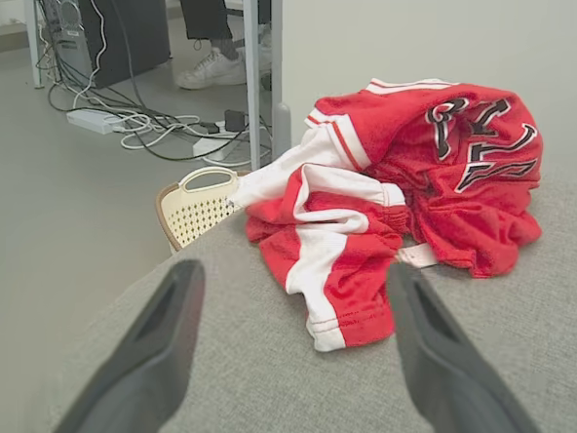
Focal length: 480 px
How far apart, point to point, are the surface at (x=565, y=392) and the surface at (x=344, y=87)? The distance is about 79.1 cm.
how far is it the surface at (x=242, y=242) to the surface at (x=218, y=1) ~163.3 cm
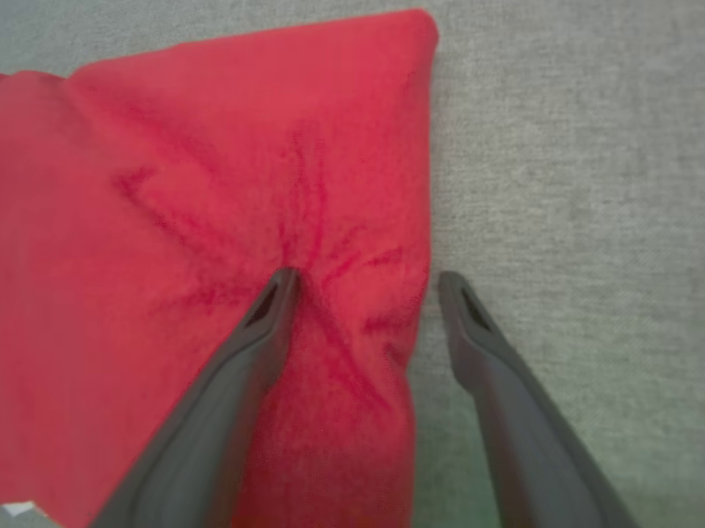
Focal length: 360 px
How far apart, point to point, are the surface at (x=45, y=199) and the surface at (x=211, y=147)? The distance is about 5.6 cm.
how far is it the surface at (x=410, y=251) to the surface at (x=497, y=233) ~2.4 cm
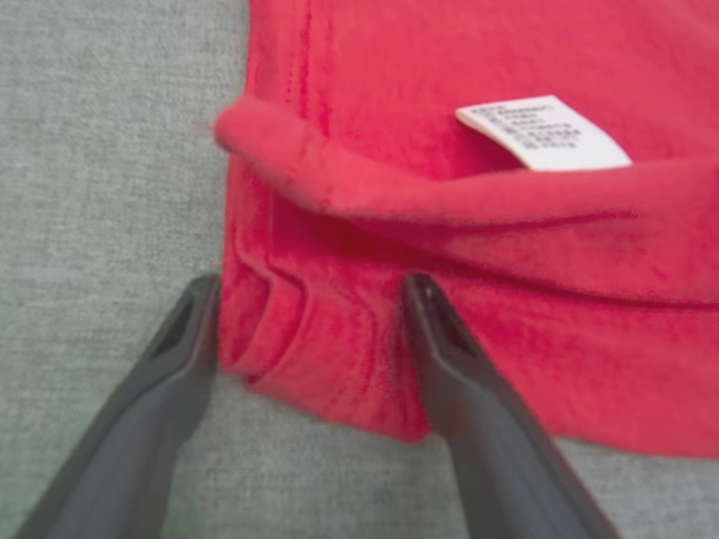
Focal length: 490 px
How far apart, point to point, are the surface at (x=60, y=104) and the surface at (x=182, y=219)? The distance is about 4.0 cm.
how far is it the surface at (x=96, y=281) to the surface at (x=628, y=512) ~10.9 cm
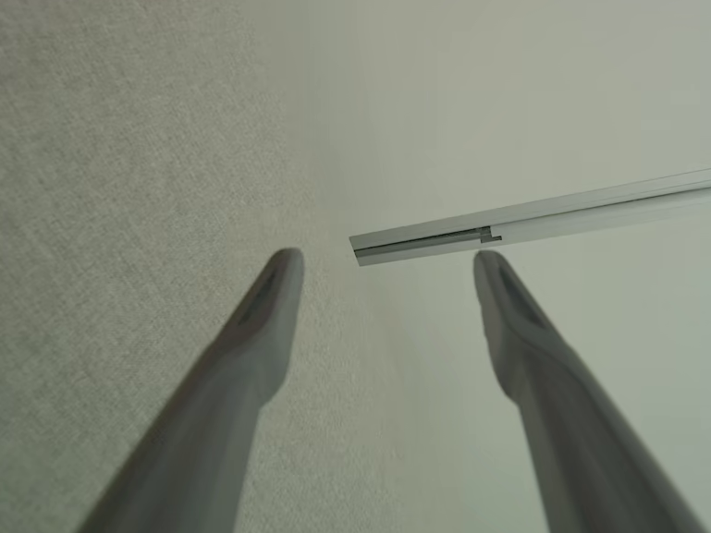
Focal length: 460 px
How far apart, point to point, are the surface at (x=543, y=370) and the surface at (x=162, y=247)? The distance is about 17.5 cm.
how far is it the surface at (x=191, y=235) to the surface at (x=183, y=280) ~2.3 cm
